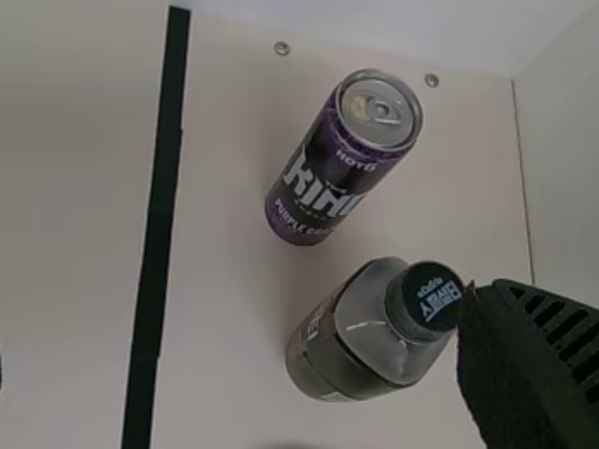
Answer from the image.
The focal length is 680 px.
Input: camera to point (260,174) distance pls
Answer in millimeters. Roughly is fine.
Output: 532 millimeters
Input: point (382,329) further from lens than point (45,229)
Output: No
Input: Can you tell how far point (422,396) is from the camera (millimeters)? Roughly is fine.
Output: 503 millimeters
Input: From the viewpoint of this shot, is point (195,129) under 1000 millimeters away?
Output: Yes
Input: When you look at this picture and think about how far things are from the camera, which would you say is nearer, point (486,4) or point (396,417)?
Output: Point (396,417)
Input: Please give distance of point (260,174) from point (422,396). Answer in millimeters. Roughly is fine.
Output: 209 millimeters
